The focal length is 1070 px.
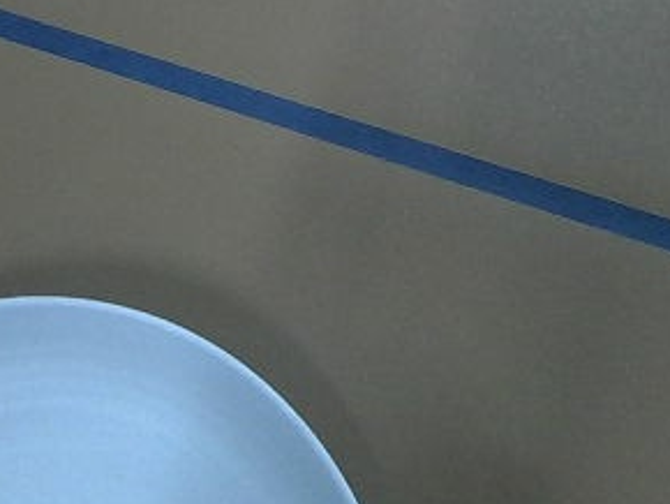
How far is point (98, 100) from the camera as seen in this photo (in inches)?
14.75

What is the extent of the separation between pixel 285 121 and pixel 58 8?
0.094 metres

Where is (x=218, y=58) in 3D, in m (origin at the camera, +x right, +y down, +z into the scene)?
(-0.041, -0.068, 0.372)

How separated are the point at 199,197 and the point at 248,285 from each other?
0.114 ft

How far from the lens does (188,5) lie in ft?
1.232

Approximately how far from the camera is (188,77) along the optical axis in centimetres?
37.2

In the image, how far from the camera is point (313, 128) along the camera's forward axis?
366 millimetres

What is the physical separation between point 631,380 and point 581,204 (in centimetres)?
5.8

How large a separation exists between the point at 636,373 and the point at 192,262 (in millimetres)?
150

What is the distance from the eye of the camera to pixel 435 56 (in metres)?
0.364

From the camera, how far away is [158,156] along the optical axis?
0.370 m

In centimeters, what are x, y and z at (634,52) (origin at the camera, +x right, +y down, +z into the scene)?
(10.2, -6.8, 35.7)

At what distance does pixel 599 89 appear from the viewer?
1.170 ft

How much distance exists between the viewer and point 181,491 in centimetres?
35.2

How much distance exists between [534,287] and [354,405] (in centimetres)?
7.0

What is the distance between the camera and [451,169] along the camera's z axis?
359mm

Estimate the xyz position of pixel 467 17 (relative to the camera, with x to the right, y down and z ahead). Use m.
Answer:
(0.046, -0.081, 0.364)

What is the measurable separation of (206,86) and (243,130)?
0.069 ft
